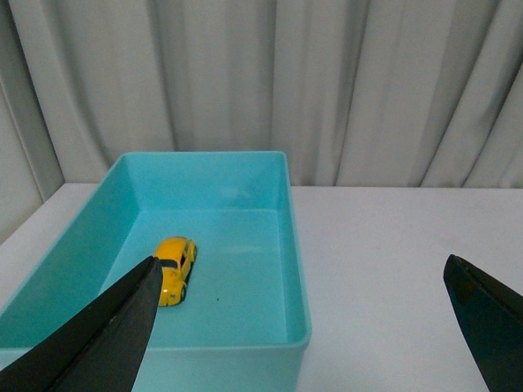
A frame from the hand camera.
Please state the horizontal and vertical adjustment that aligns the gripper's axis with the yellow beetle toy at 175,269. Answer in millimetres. Left: 109 mm; down: 207 mm
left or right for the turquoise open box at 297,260 Right
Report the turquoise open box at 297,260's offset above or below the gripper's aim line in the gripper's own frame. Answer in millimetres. Down: 136 mm
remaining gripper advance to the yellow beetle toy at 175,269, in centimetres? ~21 cm
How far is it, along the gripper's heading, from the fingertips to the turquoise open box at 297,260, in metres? ~0.15 m
